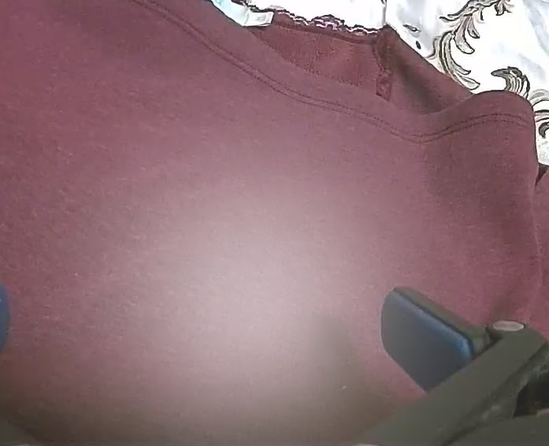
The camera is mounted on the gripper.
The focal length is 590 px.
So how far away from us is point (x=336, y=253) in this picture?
8.4 inches
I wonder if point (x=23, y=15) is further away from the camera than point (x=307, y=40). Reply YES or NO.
NO
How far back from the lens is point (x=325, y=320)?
7.3 inches
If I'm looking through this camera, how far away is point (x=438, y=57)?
13.9 inches
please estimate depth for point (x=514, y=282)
9.3 inches
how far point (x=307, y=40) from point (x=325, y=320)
6.8 inches
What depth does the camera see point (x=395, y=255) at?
8.9 inches
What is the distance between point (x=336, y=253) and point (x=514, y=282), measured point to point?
3.3 inches
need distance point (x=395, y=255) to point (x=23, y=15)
7.5 inches
